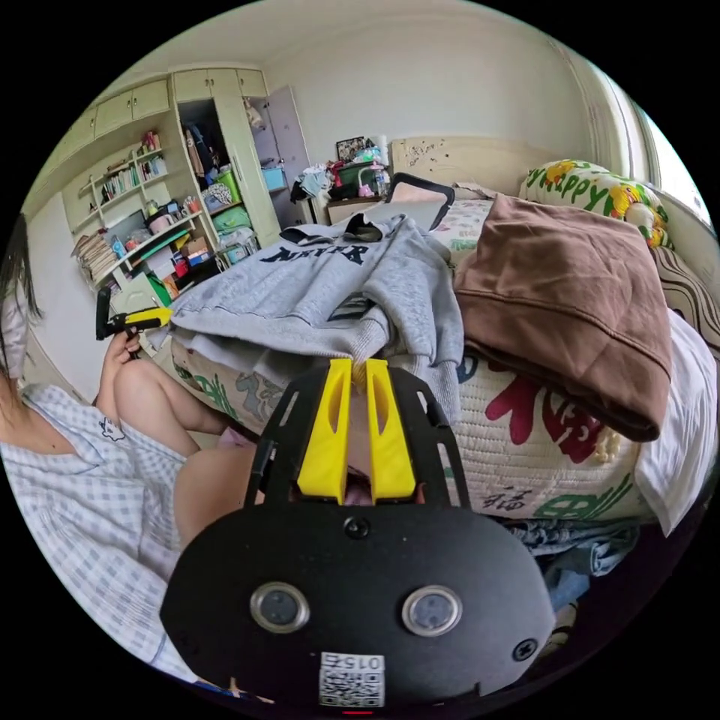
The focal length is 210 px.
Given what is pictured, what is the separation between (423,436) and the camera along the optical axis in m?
0.075

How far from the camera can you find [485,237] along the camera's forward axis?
27.1cm

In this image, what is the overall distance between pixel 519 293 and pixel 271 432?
280mm

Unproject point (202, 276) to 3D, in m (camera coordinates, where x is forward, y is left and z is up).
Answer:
(1.742, 1.674, 0.930)

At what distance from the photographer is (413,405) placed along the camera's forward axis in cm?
8.8

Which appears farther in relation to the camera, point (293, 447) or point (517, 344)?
point (517, 344)

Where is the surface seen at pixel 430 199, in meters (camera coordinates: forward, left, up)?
(1.255, -0.521, 1.235)

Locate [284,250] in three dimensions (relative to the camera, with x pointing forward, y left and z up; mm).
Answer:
(587, 242, 362)

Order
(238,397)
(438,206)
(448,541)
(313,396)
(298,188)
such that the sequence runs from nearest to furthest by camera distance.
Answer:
(448,541)
(313,396)
(238,397)
(438,206)
(298,188)

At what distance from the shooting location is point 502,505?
20.6 centimetres

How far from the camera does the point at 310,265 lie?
47.5cm

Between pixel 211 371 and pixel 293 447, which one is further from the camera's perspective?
pixel 211 371

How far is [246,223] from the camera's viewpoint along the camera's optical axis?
1859 millimetres

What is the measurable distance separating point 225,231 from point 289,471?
8.731 ft

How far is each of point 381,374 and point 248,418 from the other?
0.388m

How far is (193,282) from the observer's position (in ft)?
5.978

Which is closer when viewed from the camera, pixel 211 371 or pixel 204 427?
pixel 211 371

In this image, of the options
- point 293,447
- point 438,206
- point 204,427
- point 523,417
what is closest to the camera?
point 293,447

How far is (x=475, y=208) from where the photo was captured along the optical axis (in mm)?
972

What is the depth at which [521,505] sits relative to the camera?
19.1cm

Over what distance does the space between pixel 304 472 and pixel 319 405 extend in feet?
0.100

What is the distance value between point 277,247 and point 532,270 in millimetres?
675

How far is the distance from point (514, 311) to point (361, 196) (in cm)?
208.1
